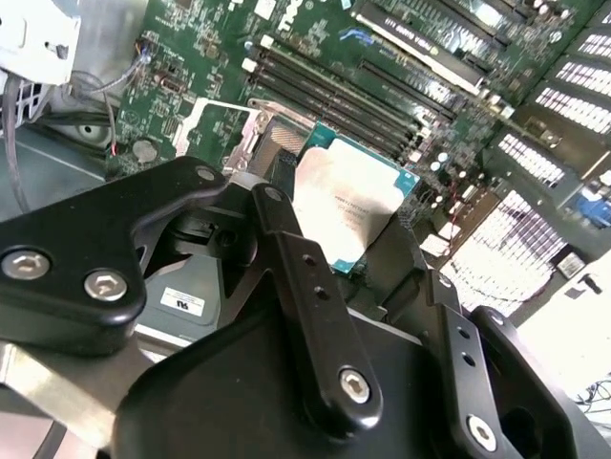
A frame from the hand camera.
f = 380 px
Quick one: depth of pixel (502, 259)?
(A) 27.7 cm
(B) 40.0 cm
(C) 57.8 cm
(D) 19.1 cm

B

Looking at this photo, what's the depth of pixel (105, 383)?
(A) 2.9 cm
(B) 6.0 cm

B

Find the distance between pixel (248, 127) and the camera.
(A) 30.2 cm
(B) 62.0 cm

A

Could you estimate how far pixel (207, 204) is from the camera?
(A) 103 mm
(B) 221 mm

A

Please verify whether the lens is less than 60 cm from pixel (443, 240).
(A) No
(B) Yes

B

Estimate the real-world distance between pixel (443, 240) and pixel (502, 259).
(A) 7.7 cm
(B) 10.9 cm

B

